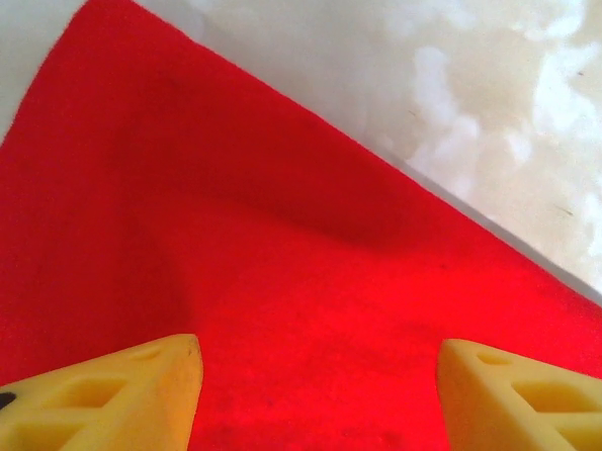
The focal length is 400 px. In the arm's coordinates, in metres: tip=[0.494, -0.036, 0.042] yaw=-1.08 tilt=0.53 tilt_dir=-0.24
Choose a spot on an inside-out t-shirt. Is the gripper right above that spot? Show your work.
Inside-out t-shirt: pixel (233, 268)
Where the gripper would land: (292, 326)
Error right in the image ≈ -0.017 m
Error up in the image ≈ 0.018 m
Image right, in the arm's axes = (cos(yaw), sin(yaw)) = (cos(-1.08), sin(-1.08)) = (0.471, -0.882)
Image up, in the arm's axes = (-sin(yaw), cos(yaw)) = (0.882, 0.471)
Move = error right · image right + error up · image up = -0.017 · (0.471, -0.882) + 0.018 · (0.882, 0.471) = (0.008, 0.023) m
Target = tip + move = (0.494, -0.036) + (0.008, 0.023) = (0.502, -0.013) m
Length of the move = √(0.008² + 0.023²) = 0.024 m
Lined up (within 0.02 m)? 0.024 ≥ 0.02, so no
